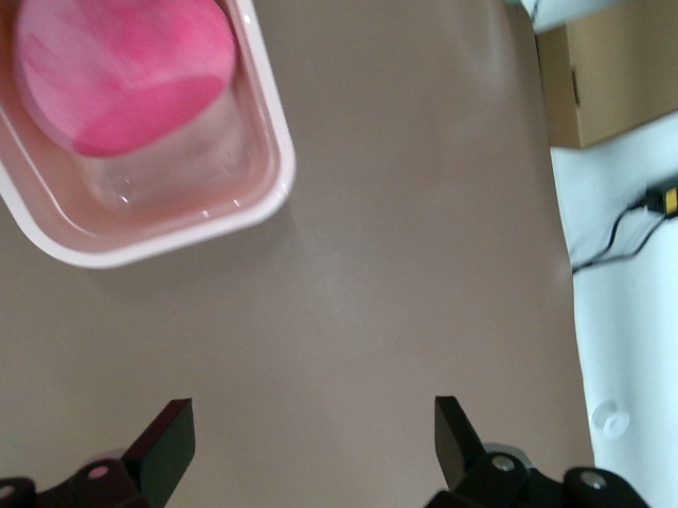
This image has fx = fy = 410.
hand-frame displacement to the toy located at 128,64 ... left 16.2 cm; up 19.6 cm; forward 19.5 cm
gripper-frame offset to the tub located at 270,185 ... left 5.4 cm; up 9.9 cm; forward 23.6 cm
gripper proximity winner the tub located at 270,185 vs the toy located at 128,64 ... tub
